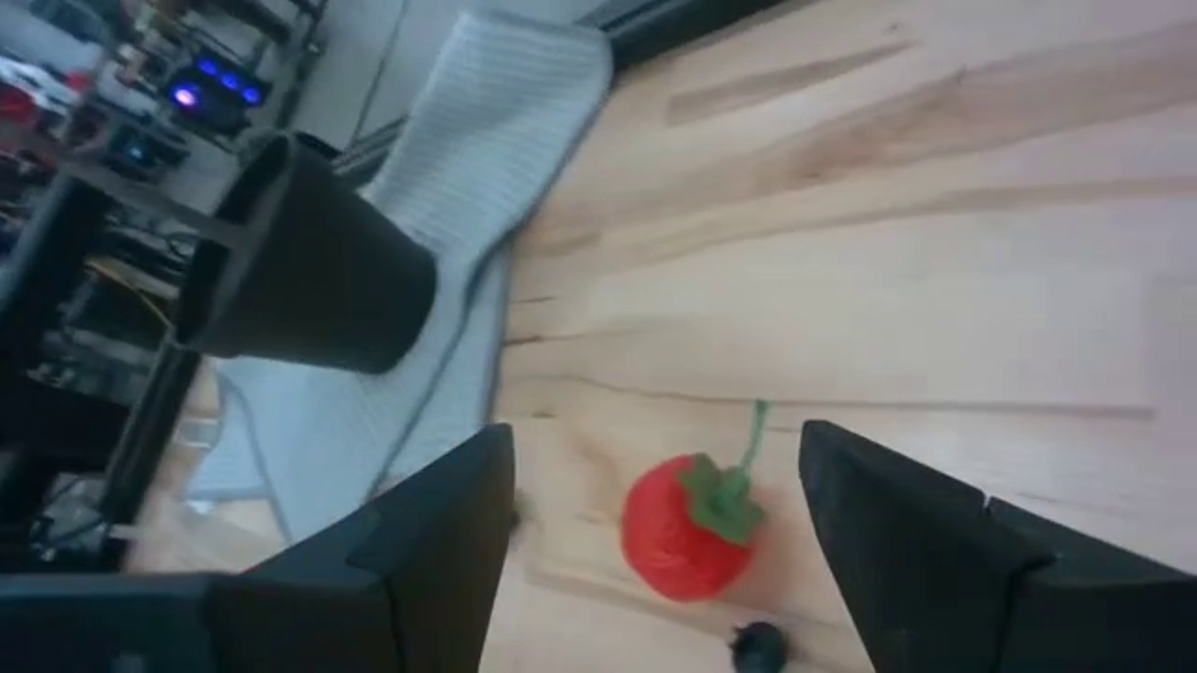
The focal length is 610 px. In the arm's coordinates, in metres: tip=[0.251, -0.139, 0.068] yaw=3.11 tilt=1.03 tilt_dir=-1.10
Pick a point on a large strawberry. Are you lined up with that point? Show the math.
Large strawberry: pixel (692, 513)
Where the gripper would land, going straight down: (832, 521)
Gap right in the image ~ -0.025 m
Gap up in the image ~ 0.000 m
Image right, in the arm's axes = (cos(yaw), sin(yaw)) = (cos(3.11), sin(3.11)) = (-1.000, 0.032)
Image up, in the arm's axes = (-sin(yaw), cos(yaw)) = (-0.032, -1.000)
Move = gap right * image right + gap up * image up = -0.025 * (-1.000, 0.032) + 0.000 * (-0.032, -1.000) = (0.025, -0.001) m
Target = tip + move = (0.251, -0.139) + (0.025, -0.001) = (0.276, -0.140) m
Distance to move = sqrt(0.025**2 + (-0.001)**2) = 0.025 m
Lined up (within 0.02 m)? 0.025 >= 0.02, so no
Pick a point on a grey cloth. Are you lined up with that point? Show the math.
Grey cloth: pixel (346, 427)
Where the gripper would land, going straight down: (832, 521)
Gap right in the image ~ -0.269 m
Gap up in the image ~ 0.086 m
Image right, in the arm's axes = (cos(yaw), sin(yaw)) = (cos(3.11), sin(3.11)) = (-1.000, 0.032)
Image up, in the arm's axes = (-sin(yaw), cos(yaw)) = (-0.032, -1.000)
Move = gap right * image right + gap up * image up = -0.269 * (-1.000, 0.032) + 0.086 * (-0.032, -1.000) = (0.266, -0.095) m
Target = tip + move = (0.251, -0.139) + (0.266, -0.095) = (0.517, -0.234) m
Distance to move = sqrt(0.266**2 + (-0.095)**2) = 0.282 m
Lined up (within 0.02 m)? 0.282 >= 0.02, so no
